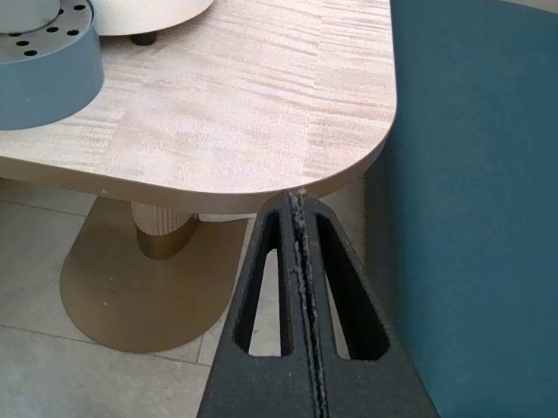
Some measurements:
Camera-to-table near 247,108 range? Give it in centimetres.
About 35.4 cm
Camera-to-pixel 449,73 range? Give it in centimetres.
About 106.9 cm
Camera-to-pixel 367,42 range? Give it in centimetres.
About 45.7 cm
Camera-to-pixel 147,279 range? Give it in centimetres.
About 103.5 cm
Camera-to-pixel 154,197 range? Give it in centimetres.
About 29.2 cm
Camera-to-pixel 118,139 range? Give it in centimetres.
About 31.2 cm
What's the camera depth reading for pixel 171,101? Give it in centimetres.
About 34.7 cm
Can you estimate how far the table near 247,108 is from pixel 147,279? Give it in centimetres.
About 76.4 cm
